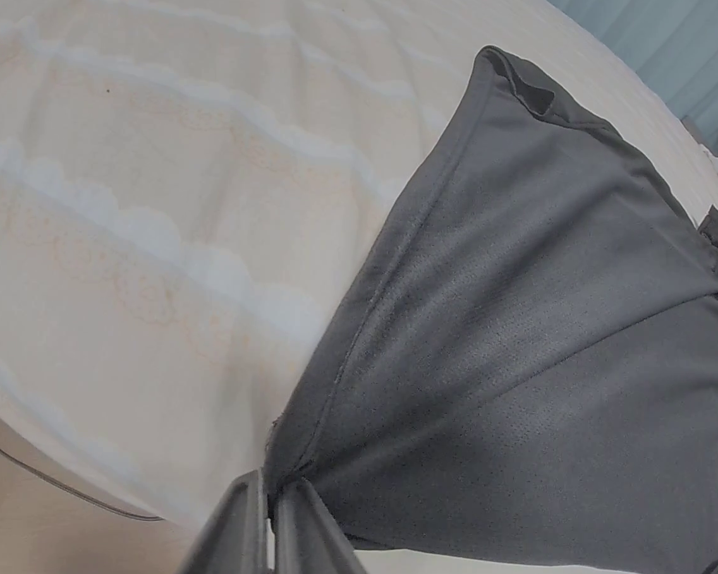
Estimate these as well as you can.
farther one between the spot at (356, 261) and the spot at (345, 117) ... The spot at (345, 117).
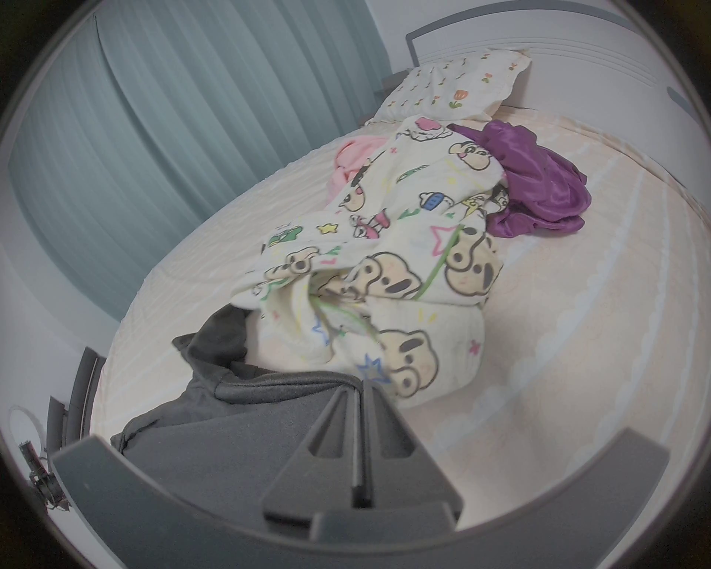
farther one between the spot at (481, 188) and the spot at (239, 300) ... The spot at (239, 300).
